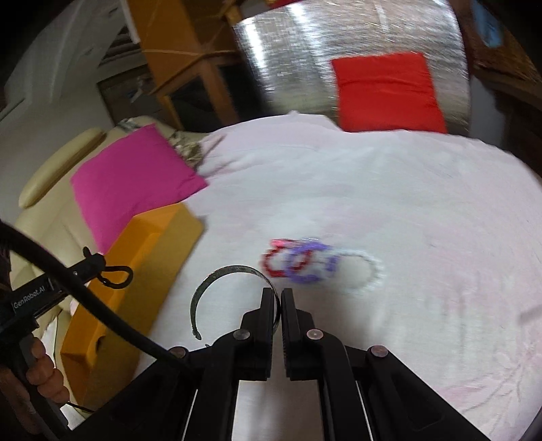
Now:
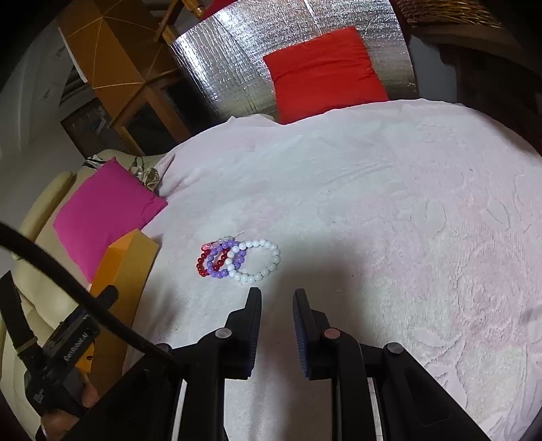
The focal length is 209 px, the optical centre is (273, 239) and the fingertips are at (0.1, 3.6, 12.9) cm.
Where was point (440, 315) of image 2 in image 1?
[511, 341]
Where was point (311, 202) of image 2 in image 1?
[405, 219]
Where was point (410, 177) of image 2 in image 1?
[487, 217]
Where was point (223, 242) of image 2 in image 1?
[306, 242]
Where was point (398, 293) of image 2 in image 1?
[488, 322]
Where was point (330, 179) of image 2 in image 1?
[418, 201]
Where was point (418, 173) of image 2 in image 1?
[493, 215]
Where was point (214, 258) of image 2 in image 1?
[294, 259]
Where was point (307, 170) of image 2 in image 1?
[392, 185]
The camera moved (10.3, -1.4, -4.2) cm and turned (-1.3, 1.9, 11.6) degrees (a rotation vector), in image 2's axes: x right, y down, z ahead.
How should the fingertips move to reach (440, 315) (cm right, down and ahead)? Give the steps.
In image 1: (511, 341)
Lens distortion: too large to triangulate
Depth by eye ≈ 12.3 cm
Right of the camera ≈ 13.8 cm
Down from the camera ≈ 6.3 cm
Offset = (right, down, depth) - fingertips = (13.8, 6.3, 12.3) - (0.1, 3.6, 12.9) = (13.7, 2.7, -0.6) cm
If I closed now, would that point be between the fingertips? no
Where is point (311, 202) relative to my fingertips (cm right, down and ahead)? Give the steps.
In image 1: (405, 219)
Lens distortion: too large to triangulate
Depth by eye ≈ 27.2 cm
Right of the camera = (x - centre x) × depth / focal length = (311 - 273) × 27.2 / 209 = 4.9 cm
Down from the camera = (y - centre y) × depth / focal length = (202 - 239) × 27.2 / 209 = -4.8 cm
Offset = (right, down, depth) - fingertips = (4.9, -4.8, 27.2) - (0.1, 3.6, 12.9) = (4.8, -8.4, 14.3) cm
If I closed now, would that point be between the fingertips? no
